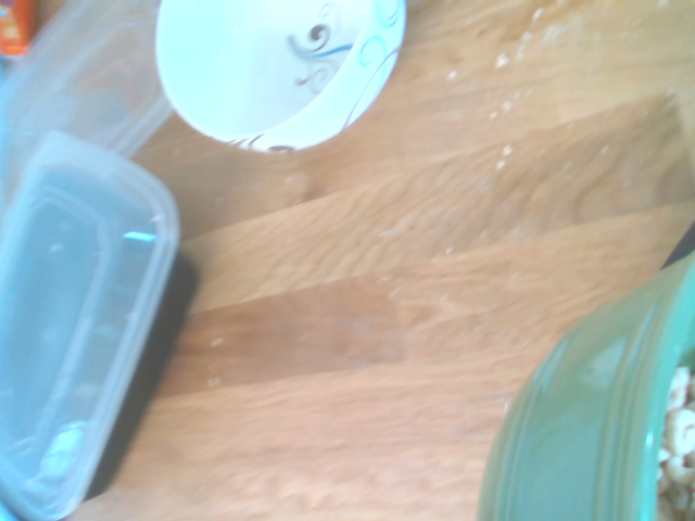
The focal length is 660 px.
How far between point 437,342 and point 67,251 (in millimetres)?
222

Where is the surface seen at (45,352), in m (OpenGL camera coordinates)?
(-0.176, -0.056, -0.385)

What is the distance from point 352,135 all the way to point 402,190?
4.8cm

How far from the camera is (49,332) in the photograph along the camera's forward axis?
0.386m

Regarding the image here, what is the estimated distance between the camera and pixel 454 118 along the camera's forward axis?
1.118ft

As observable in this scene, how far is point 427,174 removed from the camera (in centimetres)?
34.4

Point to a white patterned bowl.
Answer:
(286, 66)

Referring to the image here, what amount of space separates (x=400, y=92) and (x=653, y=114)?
12.9 centimetres

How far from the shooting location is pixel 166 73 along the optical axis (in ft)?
1.199

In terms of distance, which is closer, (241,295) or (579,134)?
(579,134)

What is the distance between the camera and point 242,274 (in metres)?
0.397

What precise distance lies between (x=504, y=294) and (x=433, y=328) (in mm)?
39

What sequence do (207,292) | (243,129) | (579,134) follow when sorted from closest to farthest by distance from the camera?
(579,134), (243,129), (207,292)

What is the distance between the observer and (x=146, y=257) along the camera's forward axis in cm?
36.5

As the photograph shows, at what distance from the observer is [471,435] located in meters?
0.312

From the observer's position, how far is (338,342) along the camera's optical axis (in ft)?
1.170

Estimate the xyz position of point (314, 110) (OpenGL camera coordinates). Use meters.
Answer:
(-0.016, 0.068, -0.308)

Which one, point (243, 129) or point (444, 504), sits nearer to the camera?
point (444, 504)
